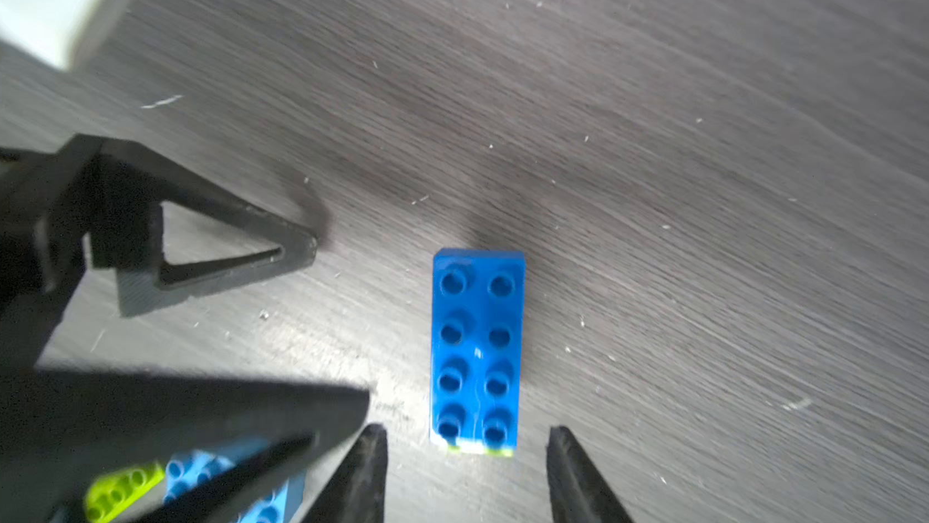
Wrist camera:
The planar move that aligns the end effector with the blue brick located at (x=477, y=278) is 0.8cm to the left and 1.8cm up.
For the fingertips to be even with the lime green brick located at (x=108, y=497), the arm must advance 5.1cm.
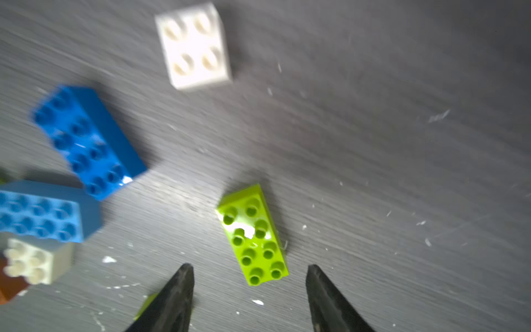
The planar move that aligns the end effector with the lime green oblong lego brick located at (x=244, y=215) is 1.5cm to the left and 0.7cm up.
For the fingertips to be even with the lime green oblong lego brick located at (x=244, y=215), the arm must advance 3.4cm.
